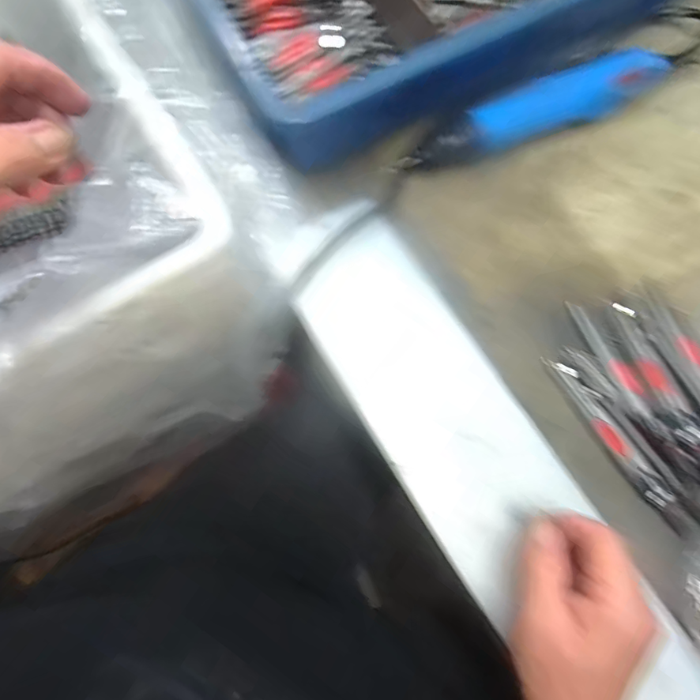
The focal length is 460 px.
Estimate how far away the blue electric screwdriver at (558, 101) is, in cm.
36.5
